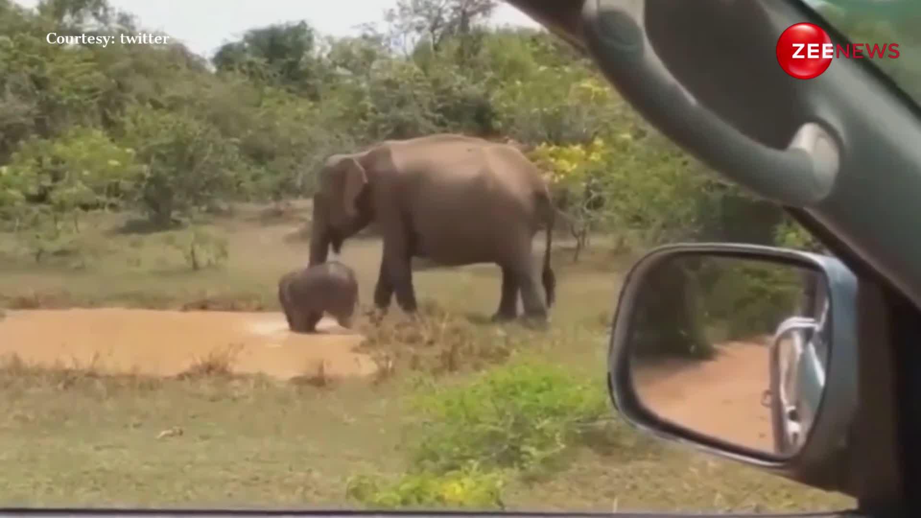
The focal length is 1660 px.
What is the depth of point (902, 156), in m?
1.168
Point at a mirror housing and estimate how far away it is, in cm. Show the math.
Pixel: (838, 372)
Endpoints: (619, 299), (853, 415)
Size in the image = √((853 - 619)² + (415 - 299)²) = 261 px
Actual size ≈ 21.6 cm
Distance = focal length · actual size / size in the image = 1660 · 21.6 / 261 = 137.4 cm
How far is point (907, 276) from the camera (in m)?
1.201
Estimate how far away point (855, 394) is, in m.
1.348
